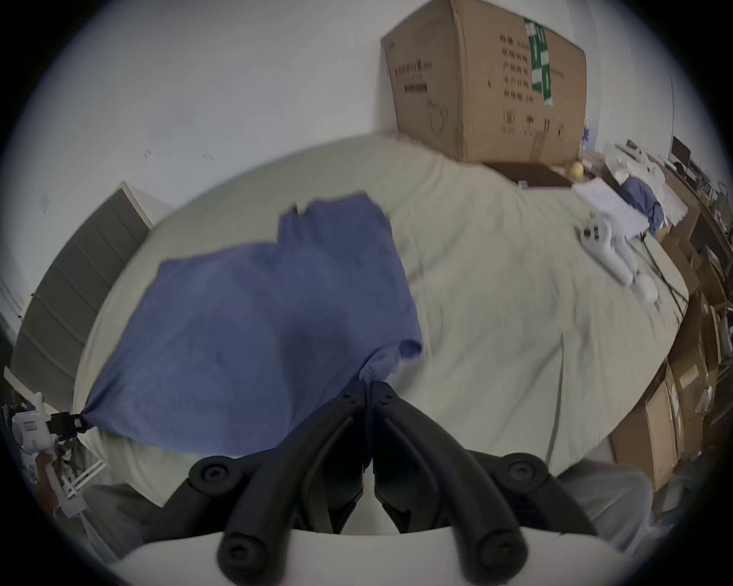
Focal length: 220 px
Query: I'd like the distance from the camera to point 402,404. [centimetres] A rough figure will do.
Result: 8 centimetres, roughly.
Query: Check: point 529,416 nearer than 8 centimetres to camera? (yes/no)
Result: No
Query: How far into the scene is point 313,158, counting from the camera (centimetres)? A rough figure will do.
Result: About 67 centimetres.
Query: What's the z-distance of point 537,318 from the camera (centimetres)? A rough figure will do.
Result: Maybe 19 centimetres.
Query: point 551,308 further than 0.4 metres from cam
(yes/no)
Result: No
